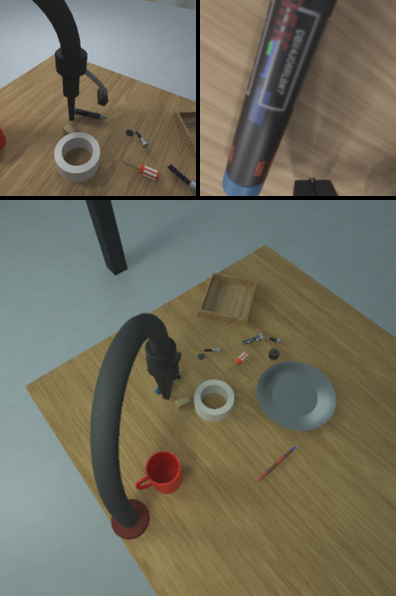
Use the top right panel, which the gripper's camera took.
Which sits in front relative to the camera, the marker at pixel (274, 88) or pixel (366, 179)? The marker at pixel (274, 88)
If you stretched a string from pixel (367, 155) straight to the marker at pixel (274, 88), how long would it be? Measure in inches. Approximately 2.5in
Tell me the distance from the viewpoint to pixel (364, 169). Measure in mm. Approximately 107mm
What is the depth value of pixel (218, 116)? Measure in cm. Approximately 8.8cm
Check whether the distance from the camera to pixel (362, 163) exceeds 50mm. Yes
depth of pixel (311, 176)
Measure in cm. Approximately 10.8cm
